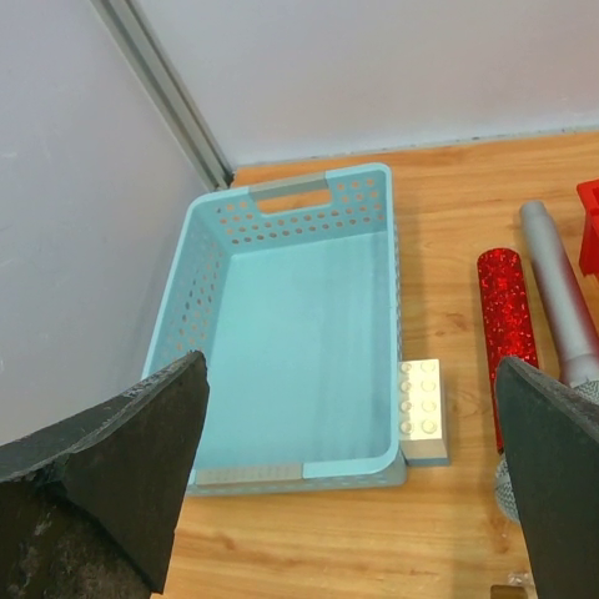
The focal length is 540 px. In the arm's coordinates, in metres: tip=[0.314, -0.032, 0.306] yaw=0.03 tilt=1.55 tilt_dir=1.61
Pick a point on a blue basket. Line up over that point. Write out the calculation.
Blue basket: at (282, 283)
Spot straight below the gripper: (455, 580)
Gap right in the image ≈ -0.149 m
Gap up in the image ≈ 0.287 m
Image right, in the arm's axes = (cos(yaw), sin(yaw)) = (cos(0.03), sin(0.03)) = (1.000, 0.030)
Image up, in the arm's axes = (-sin(yaw), cos(yaw)) = (-0.030, 1.000)
Move = gap right × image right + gap up × image up = -0.149 × (1.000, 0.030) + 0.287 × (-0.030, 1.000) = (-0.158, 0.283) m
Goal = tip + move = (0.314, -0.032) + (-0.158, 0.283) = (0.156, 0.251) m
Length of the move = √((-0.158)² + 0.283²) = 0.324 m
Lined up already (within 0.02 m)? 0.324 ≥ 0.02, so no
